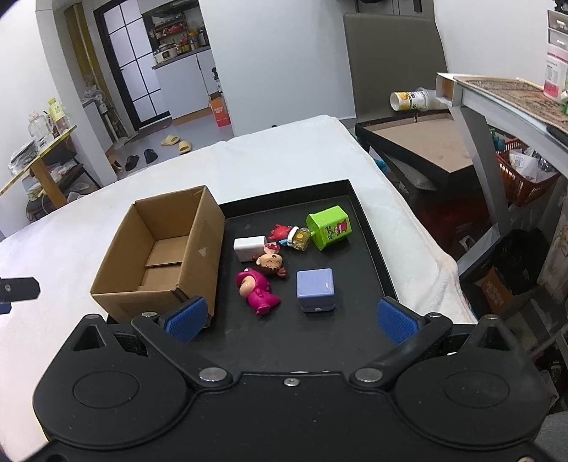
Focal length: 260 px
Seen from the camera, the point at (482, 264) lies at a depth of five hundred seventy-two millimetres.
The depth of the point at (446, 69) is six hundred ninety-eight millimetres.
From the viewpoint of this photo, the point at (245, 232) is four hundred thirty-seven millimetres away.
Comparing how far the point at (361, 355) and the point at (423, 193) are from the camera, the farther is the point at (423, 193).
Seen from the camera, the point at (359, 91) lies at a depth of seven hundred twenty-eight millimetres.
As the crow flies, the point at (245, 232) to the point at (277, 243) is sixty-seven millimetres.
